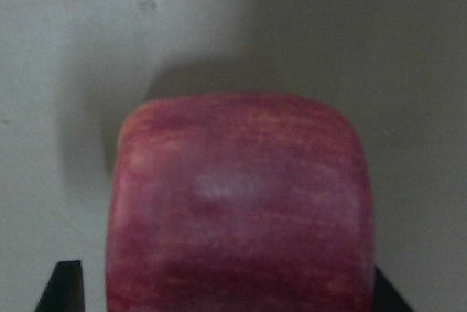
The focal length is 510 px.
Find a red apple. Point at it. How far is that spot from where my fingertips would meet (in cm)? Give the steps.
Where the fingertips would meet: pixel (210, 277), depth: about 16.0 cm
Red apple: pixel (240, 238), depth: about 12.7 cm
Forward = object depth - fingertip depth = 12.7 - 16.0 = -3.3 cm
Right of the fingertips: about 0.5 cm
Down from the fingertips: about -2.2 cm
Straight-line distance = sqrt(forward^2 + right^2 + down^2) = sqrt((-3.3)^2 + 0.5^2 + (-2.2)^2) = 4.0 cm
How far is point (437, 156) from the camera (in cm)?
17.9
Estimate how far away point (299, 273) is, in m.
0.127
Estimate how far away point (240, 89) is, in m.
0.173
